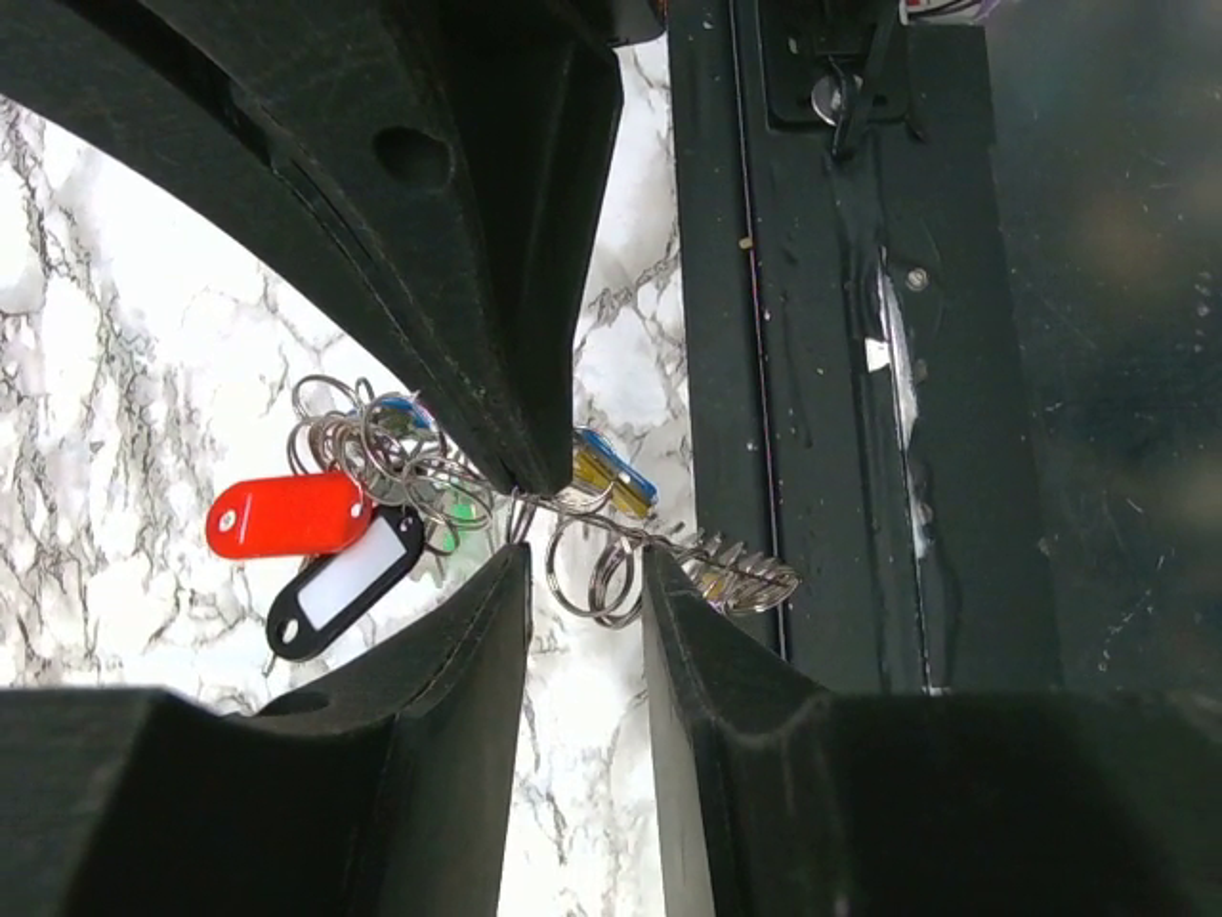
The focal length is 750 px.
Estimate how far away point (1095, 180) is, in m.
0.372
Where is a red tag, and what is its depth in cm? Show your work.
Position in the image: (298, 514)
Opposite edges: (285, 478), (292, 554)
Apparent size = sqrt((292 - 285)^2 + (554 - 478)^2) = 76 px
Real size ≈ 2.0 cm
Depth = focal length * real size / apparent size = 750 * 2.0 / 76 = 19.7 cm
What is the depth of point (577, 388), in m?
0.352
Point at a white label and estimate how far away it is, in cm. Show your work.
Position in the image: (350, 574)
Opposite edges: (307, 618), (395, 530)
Apparent size = sqrt((395 - 307)^2 + (618 - 530)^2) = 124 px
Real size ≈ 3.0 cm
Depth = focal length * real size / apparent size = 750 * 3.0 / 124 = 18.1 cm
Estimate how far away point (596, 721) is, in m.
0.330
